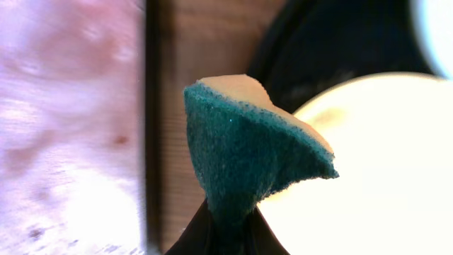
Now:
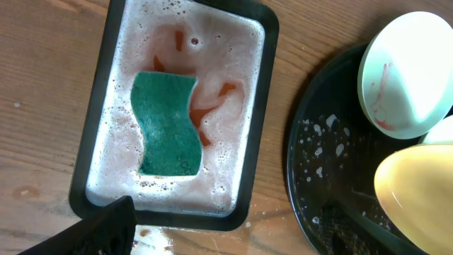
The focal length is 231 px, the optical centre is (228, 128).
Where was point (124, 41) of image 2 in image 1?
out of view
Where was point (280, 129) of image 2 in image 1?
hidden
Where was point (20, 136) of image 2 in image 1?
out of view
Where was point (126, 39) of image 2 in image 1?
out of view
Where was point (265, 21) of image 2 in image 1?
out of view
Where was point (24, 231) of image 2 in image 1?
out of view
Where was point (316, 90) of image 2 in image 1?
[282, 56]
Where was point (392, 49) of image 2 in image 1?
out of view
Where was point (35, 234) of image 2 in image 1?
out of view
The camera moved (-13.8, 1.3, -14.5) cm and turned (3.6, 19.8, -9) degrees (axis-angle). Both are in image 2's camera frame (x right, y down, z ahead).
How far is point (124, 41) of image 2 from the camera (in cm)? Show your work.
In image 1: out of view, so can't triangulate
Depth by eye ≈ 26.1 cm
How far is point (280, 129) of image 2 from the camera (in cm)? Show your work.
In image 1: hidden, so can't triangulate
Depth by eye ≈ 32.1 cm
